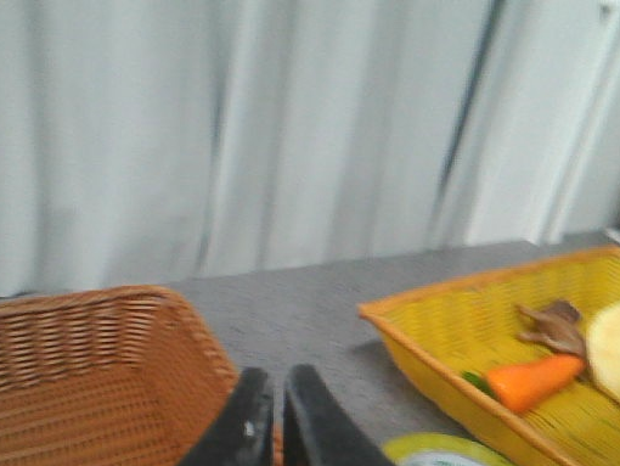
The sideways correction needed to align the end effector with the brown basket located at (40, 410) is 163 mm left.
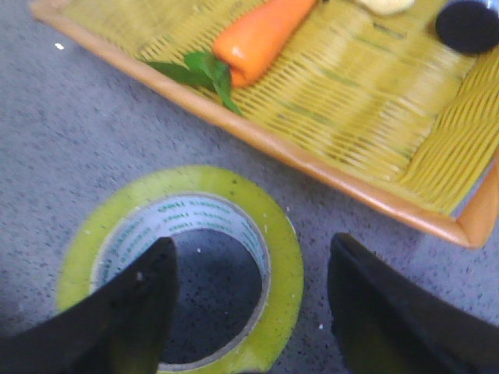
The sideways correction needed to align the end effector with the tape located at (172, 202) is 38 mm left.
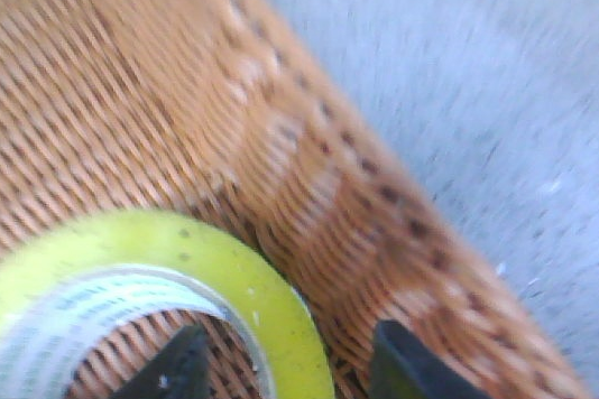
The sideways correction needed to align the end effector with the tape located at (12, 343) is 71 mm left.
